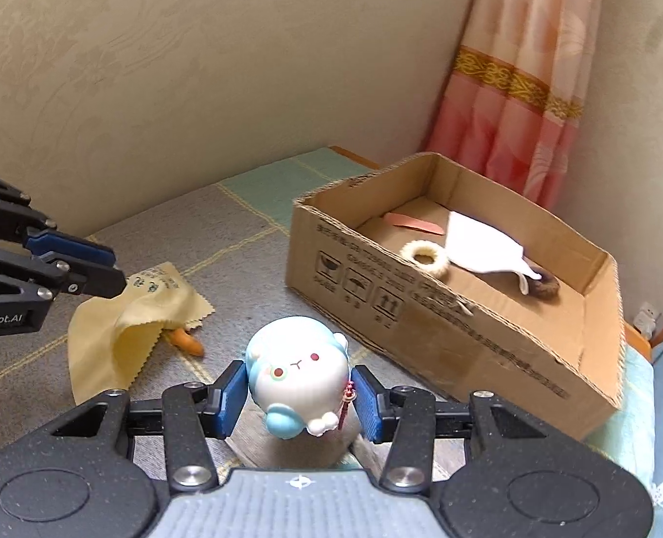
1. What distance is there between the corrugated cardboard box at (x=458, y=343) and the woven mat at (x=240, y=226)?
23 cm.
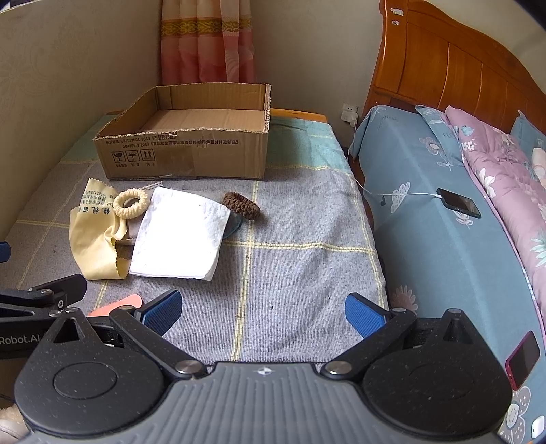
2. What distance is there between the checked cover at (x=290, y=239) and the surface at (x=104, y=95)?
61 cm.
